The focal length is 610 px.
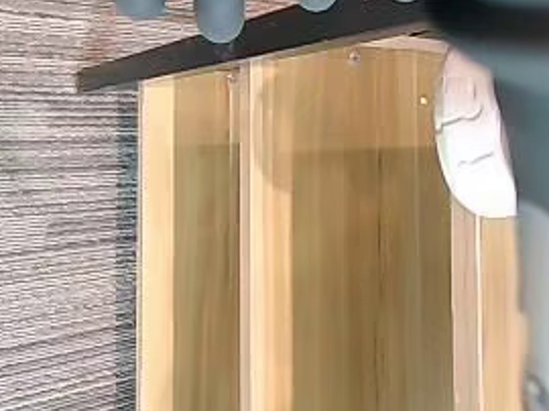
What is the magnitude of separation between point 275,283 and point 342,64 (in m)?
0.149

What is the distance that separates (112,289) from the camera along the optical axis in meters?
0.640

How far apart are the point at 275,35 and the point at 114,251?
37.6cm

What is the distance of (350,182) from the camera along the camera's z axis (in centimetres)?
41.2

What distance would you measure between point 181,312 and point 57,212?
0.156m

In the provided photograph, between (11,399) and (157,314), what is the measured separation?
165 mm

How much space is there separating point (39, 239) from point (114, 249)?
7.8 centimetres

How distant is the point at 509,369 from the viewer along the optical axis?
10.52 inches

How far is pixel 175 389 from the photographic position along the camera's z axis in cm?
57.9

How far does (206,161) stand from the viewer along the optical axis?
565 mm

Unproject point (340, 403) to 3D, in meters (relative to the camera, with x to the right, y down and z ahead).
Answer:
(0.042, 0.125, 0.425)

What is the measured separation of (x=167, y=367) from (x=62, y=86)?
280mm

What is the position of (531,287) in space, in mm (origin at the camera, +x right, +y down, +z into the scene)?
(33, 10, 84)

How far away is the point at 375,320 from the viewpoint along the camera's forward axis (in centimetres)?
43.0

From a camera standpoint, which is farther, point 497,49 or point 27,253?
point 27,253

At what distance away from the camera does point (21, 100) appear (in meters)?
0.560

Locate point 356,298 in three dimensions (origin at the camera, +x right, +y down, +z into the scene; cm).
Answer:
(5.4, 5.9, 42.3)

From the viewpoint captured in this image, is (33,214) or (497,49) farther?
(33,214)

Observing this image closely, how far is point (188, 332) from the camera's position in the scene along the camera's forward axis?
1.891ft

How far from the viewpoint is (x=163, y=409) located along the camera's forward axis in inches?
22.77
